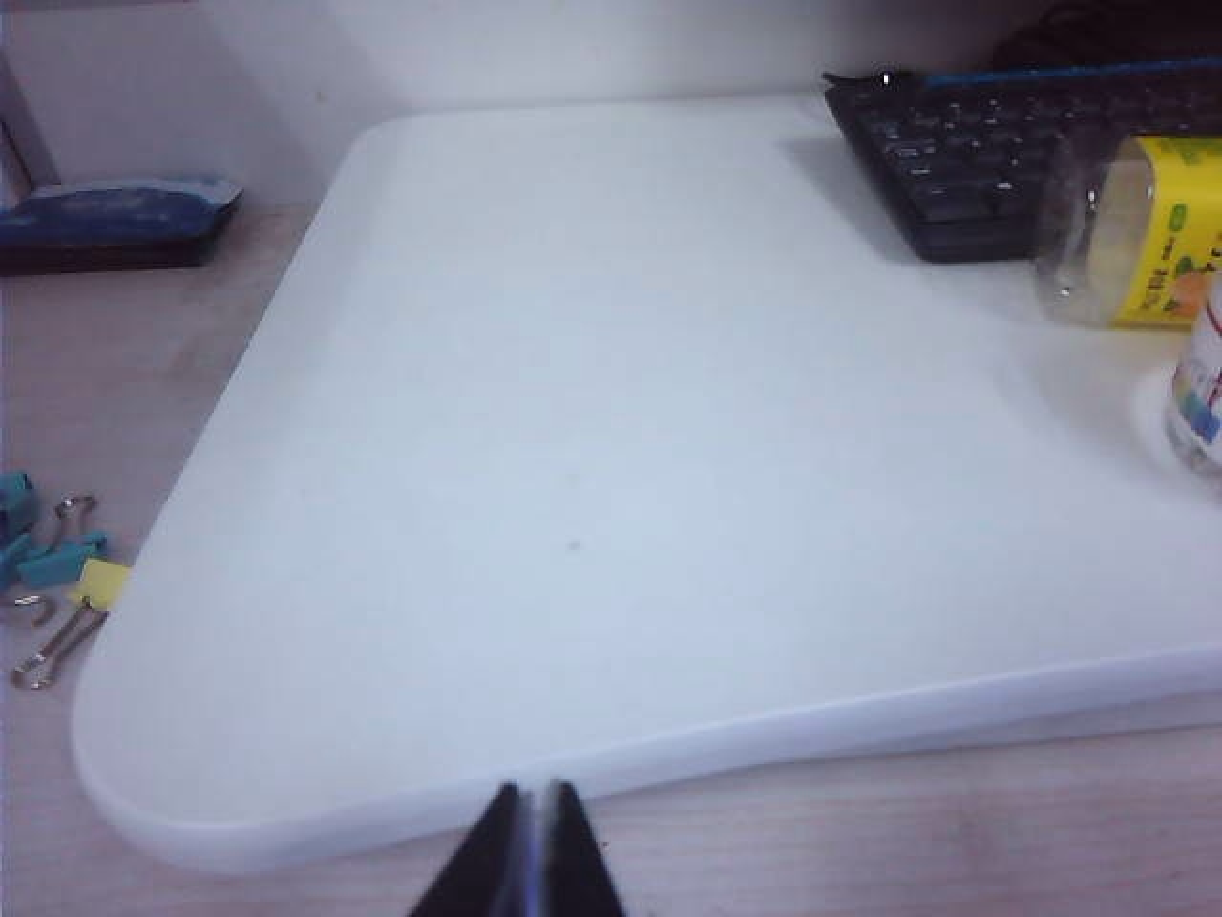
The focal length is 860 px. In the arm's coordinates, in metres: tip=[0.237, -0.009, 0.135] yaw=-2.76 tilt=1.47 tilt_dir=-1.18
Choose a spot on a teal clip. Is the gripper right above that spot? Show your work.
Teal clip: pixel (20, 501)
Going straight down, the gripper lands: below the image
Offset right in the image ≈ -0.229 m
Offset up in the image ≈ 0.204 m
Image right, in the arm's axes = (cos(yaw), sin(yaw)) = (cos(-2.76), sin(-2.76)) = (-0.928, -0.372)
Image up, in the arm's axes = (-sin(yaw), cos(yaw)) = (0.372, -0.928)
Move = offset right × image right + offset up × image up = -0.229 × (-0.928, -0.372) + 0.204 × (0.372, -0.928) = (0.288, -0.104) m
Goal = tip + move = (0.237, -0.009) + (0.288, -0.104) = (0.525, -0.113) m
Distance to move = √(0.288² + (-0.104)²) = 0.306 m
Lined up (within 0.02 m)? 0.306 ≥ 0.02, so no
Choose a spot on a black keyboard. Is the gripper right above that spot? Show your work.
Black keyboard: pixel (951, 148)
Going straight down, the gripper lands: below the image
Offset right in the image ≈ 0.145 m
Offset up in the image ≈ 0.335 m
Image right, in the arm's axes = (cos(yaw), sin(yaw)) = (cos(-2.76), sin(-2.76)) = (-0.928, -0.372)
Image up, in the arm's axes = (-sin(yaw), cos(yaw)) = (0.372, -0.928)
Move = offset right × image right + offset up × image up = 0.145 × (-0.928, -0.372) + 0.335 × (0.372, -0.928) = (-0.010, -0.365) m
Goal = tip + move = (0.237, -0.009) + (-0.010, -0.365) = (0.227, -0.374) m
Distance to move = √((-0.010)² + (-0.365)²) = 0.365 m
Lined up (within 0.02 m)? 0.365 ≥ 0.02, so no
